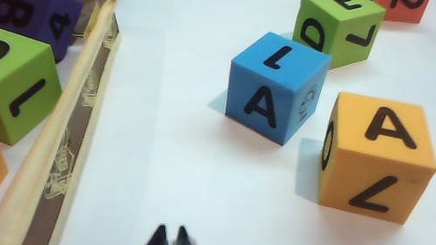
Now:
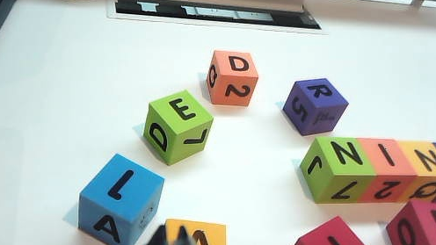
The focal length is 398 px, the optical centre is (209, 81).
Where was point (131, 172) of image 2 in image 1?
[288, 48]
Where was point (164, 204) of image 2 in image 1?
[324, 101]
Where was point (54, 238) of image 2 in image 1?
[199, 121]
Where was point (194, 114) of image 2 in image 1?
[360, 5]
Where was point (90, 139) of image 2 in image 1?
[233, 41]
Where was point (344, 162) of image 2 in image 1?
out of view
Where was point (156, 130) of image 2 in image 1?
[309, 28]
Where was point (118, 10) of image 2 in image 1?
out of view
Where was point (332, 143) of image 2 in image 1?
out of view
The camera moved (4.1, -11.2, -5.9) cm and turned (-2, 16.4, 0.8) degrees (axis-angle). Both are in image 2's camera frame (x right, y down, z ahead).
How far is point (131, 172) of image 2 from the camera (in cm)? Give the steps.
Match in image 1: (288, 48)
Lens distortion: small
With the camera's turn undone = (288, 48) rotated by (2, -16.4, -0.8) degrees = (172, 34)
Parallax in y = 34 - 172 = -138 px
Pixels from centre = 34 - 81 = -47 px
Depth = (focal length * move down - pixels from centre * move ahead) / parallax = (398 * (-11.2) - (-47) * (-5.9)) / (-138) = (-4457.6 - 277.3) / (-138) = -4734.9 / (-138) = 34.3 cm
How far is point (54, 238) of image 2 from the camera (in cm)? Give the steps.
Match in image 1: (199, 121)
Lens distortion: small
With the camera's turn undone = (199, 121) rotated by (2, -16.4, -0.8) degrees = (82, 110)
Parallax in y = 110 - 238 = -128 px
Pixels from centre = 110 - 81 = 29 px
Depth = (focal length * move down - pixels from centre * move ahead) / parallax = (398 * (-11.2) - 29 * (-5.9)) / (-128) = (-4457.6 - (-171.1)) / (-128) = -4286.5 / (-128) = 33.5 cm
